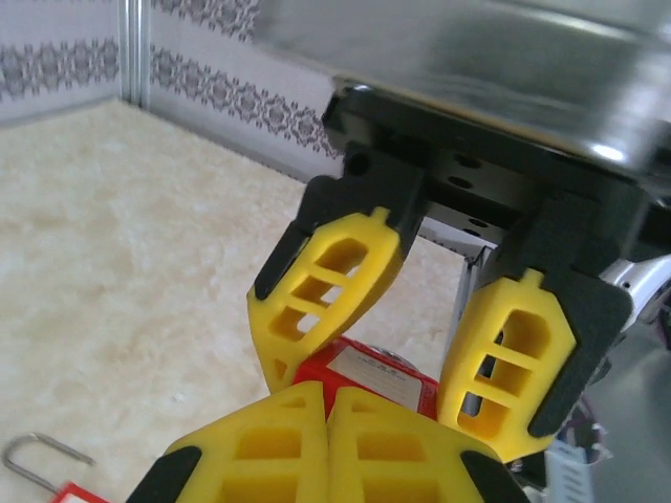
Operator: Depth check: which is nearer the camera, the point at x=143, y=173 or the point at x=339, y=394?
1: the point at x=143, y=173
2: the point at x=339, y=394
Robot: 2: the point at x=339, y=394
Operator: From the camera, how far is the point at x=668, y=373?
1: 20.2 centimetres
2: 96.0 centimetres
3: 33.9 centimetres
4: 57.1 centimetres
Robot: 4: 57.1 centimetres
Operator: What's the depth of the point at x=245, y=38 in this frame?
1: 38.3 centimetres
2: 69.2 centimetres
Robot: 2: 69.2 centimetres
Operator: delta depth the point at x=61, y=97 vs the point at x=500, y=367?
1: 38.6 centimetres
2: 58.4 centimetres
3: 88.3 centimetres
Robot: 2: 58.4 centimetres
Operator: Judge whether the point at x=539, y=192 lies more than 12 centimetres away from the camera.
1: Yes
2: No
Robot: 2: No
